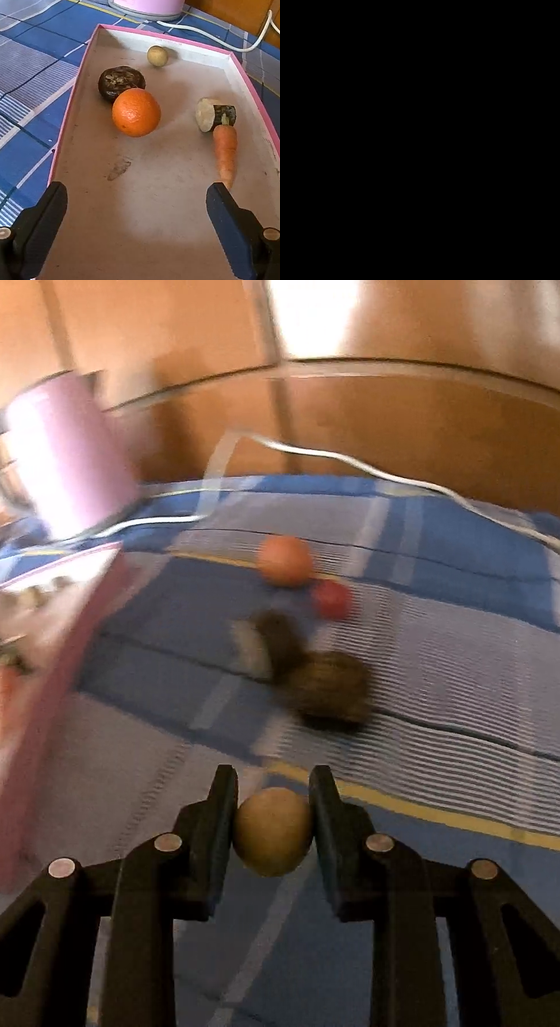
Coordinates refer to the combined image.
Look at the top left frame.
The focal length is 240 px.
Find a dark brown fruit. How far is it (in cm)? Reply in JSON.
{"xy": [121, 82], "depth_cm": 21.9}
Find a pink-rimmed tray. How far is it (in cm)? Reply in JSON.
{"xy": [76, 99], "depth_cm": 19.9}
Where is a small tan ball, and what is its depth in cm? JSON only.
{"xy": [157, 56], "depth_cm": 27.5}
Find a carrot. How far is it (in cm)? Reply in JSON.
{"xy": [226, 155], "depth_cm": 18.8}
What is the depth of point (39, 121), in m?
0.198
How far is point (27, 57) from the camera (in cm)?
26.3
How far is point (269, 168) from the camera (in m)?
0.200
